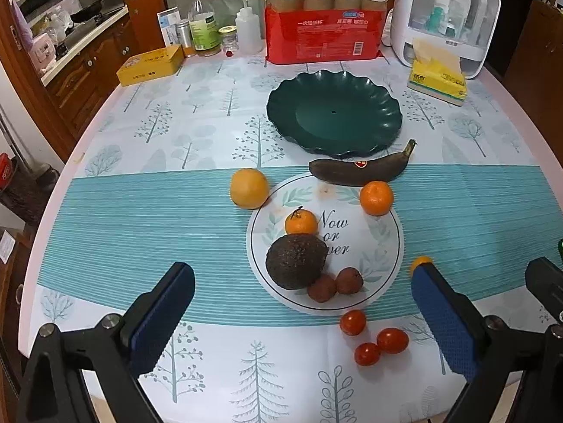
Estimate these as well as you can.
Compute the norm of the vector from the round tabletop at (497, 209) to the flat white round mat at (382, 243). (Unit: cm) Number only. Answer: 22.2
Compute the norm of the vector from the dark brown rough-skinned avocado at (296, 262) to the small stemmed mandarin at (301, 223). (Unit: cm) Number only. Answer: 5.9
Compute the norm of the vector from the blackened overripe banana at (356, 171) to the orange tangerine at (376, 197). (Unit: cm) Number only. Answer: 4.9
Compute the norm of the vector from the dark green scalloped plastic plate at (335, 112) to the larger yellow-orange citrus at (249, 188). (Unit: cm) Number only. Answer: 23.1
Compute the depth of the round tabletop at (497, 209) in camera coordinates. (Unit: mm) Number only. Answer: 348
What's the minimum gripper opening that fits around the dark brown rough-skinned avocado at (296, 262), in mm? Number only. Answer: 63
